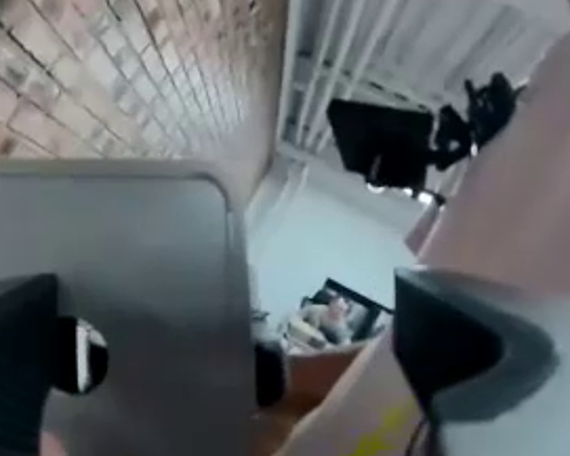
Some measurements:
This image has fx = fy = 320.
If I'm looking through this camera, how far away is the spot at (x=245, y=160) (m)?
It's roughly 2.518 m from the lens.

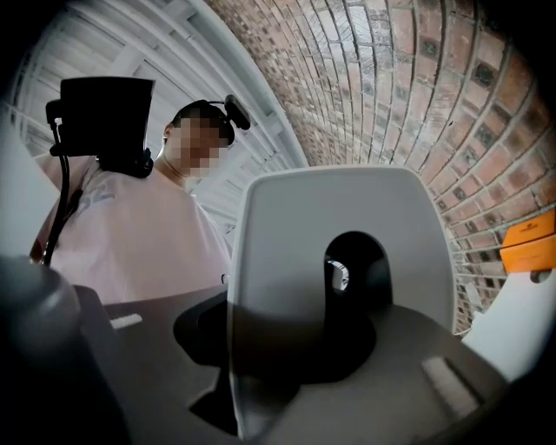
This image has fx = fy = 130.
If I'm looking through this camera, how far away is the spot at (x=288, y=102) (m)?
It's roughly 0.810 m from the lens.

